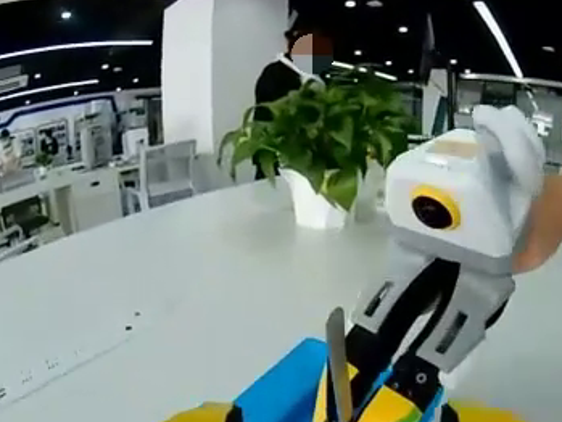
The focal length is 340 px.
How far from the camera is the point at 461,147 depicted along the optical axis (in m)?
0.145

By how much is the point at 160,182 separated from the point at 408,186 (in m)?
2.546

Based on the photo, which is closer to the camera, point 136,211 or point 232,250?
point 232,250

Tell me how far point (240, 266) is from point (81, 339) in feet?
0.922

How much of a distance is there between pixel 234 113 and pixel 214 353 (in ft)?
10.123

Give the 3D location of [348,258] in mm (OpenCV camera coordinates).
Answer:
(112, 78, 553)

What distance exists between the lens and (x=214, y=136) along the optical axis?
10.154ft

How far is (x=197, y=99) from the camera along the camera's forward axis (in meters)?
3.128

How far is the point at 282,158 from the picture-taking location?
24.62 inches

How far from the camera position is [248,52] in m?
3.179

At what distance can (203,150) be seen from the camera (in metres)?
3.203

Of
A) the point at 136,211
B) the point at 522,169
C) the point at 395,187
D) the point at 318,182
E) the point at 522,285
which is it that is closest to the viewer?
the point at 522,169

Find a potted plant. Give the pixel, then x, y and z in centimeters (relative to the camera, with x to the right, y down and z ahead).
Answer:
(324, 131), at (7.1, -13.7, 57.0)

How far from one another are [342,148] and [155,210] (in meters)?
0.655

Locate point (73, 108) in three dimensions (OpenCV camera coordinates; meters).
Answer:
(-3.875, -1.967, 5.228)

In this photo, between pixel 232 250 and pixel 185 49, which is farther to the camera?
pixel 185 49

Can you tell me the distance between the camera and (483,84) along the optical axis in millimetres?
4744

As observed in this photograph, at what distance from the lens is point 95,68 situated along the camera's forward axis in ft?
16.671
